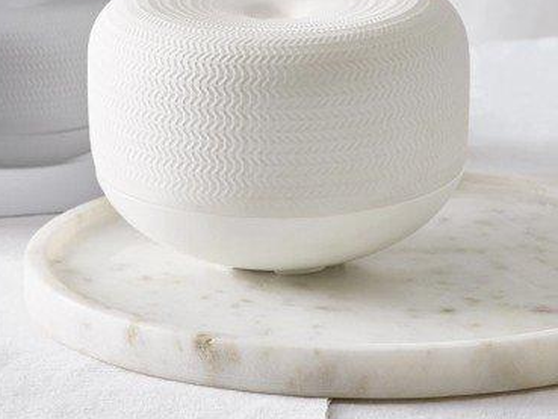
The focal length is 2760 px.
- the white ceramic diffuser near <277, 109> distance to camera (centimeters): 102.1
